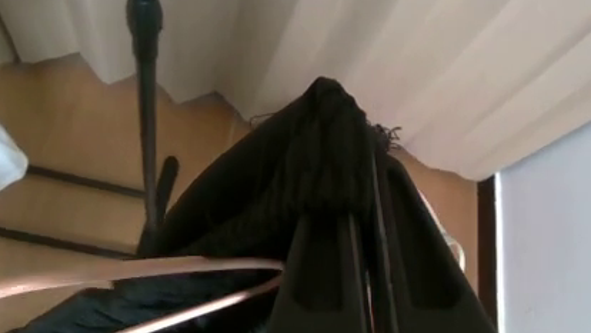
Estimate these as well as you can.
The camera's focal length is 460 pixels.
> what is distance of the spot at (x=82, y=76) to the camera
About 1.252 meters.
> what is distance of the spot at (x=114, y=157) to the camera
About 1.201 meters.
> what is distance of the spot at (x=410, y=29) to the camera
About 0.974 meters.
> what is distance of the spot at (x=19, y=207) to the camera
About 1.087 meters.
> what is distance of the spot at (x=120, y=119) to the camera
About 1.241 meters.
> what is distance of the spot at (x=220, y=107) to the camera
About 1.366 meters.
